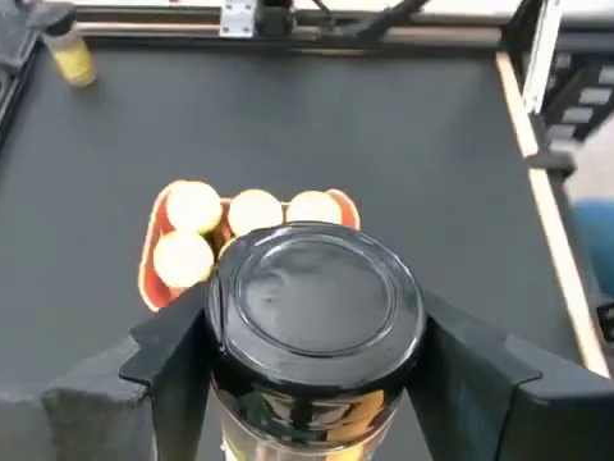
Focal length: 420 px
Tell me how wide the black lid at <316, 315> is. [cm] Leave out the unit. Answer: 4.4
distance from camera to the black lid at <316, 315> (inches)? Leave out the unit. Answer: 3.2
